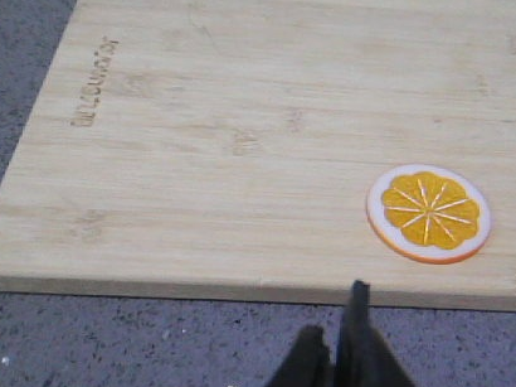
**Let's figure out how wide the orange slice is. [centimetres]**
5.8 cm

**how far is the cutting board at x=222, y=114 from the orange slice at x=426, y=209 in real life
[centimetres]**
11.8 cm

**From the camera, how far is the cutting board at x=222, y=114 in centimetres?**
32.0 cm

